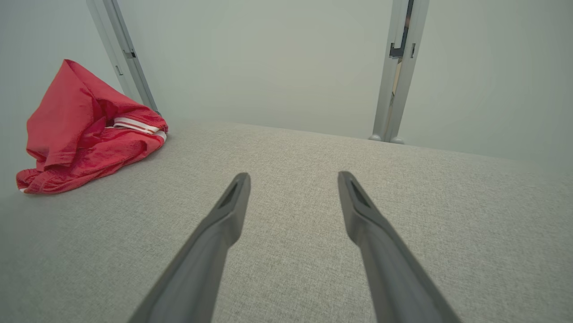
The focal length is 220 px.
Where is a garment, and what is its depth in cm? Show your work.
Pixel: (85, 135)
Edges: (59, 193), (119, 92)
Span in the image = √((119 - 59)² + (193 - 92)²) = 117 px
Actual span ≈ 19.7 cm
Distance from the camera = focal length × actual span / span in the image = 220 × 19.7 / 117 = 37.0 cm
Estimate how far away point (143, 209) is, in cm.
29.2
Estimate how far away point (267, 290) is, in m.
0.197
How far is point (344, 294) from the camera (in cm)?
18.9
